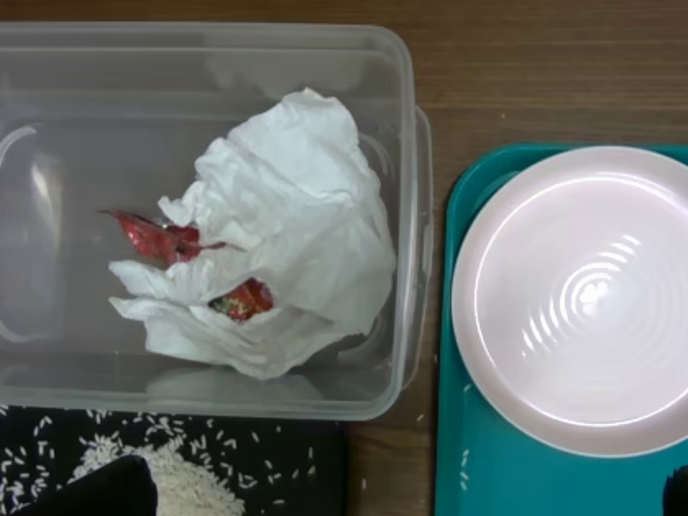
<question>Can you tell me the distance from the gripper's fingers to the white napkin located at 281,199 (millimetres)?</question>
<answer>about 259 millimeters</answer>
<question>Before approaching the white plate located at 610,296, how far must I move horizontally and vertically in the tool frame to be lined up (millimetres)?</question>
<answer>right 124 millimeters, then down 73 millimeters</answer>
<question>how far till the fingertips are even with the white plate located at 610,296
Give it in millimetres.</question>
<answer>about 229 millimeters</answer>
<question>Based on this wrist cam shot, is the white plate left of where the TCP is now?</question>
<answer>no</answer>
